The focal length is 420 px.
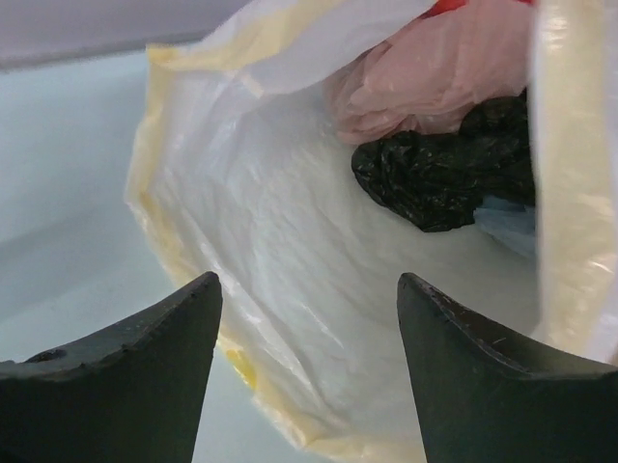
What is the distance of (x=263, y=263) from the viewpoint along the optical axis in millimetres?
355

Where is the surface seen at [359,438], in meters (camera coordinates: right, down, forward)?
(0.037, 0.150, 0.301)

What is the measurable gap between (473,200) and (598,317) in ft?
0.802

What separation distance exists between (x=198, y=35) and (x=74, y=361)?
0.570m

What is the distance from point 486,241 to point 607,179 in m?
0.271

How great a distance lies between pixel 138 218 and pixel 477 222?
1.070 ft

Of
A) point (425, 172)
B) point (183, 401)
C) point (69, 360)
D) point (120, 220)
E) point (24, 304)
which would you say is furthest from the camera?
point (425, 172)

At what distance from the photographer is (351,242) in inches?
15.43

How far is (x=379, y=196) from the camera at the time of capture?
0.417m

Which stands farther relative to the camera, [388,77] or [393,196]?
[393,196]

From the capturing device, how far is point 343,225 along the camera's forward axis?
400mm

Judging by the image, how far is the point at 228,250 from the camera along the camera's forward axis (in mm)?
353

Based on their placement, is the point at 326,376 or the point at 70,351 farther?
the point at 326,376

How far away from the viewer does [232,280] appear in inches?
13.35

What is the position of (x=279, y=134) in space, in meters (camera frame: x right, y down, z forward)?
(-0.031, -0.102, 0.438)

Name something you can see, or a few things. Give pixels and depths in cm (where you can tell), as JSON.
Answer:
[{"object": "pink bag", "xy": [407, 92], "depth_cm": 35.9}, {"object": "translucent clear bag", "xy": [300, 223]}, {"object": "black trash bag", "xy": [446, 174], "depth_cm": 39.0}]

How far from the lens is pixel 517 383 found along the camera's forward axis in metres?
0.063

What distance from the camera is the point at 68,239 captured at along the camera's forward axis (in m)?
0.319
